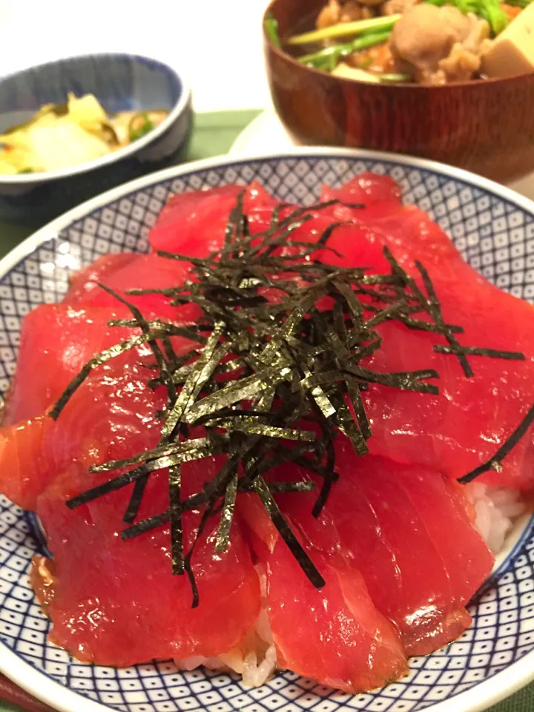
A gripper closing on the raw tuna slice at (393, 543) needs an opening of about 45 millimeters.
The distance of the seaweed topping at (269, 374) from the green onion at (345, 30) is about 204 millimeters.
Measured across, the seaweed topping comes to 101 millimeters.
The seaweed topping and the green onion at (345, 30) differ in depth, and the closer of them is the seaweed topping.
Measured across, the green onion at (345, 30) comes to 6 millimeters.
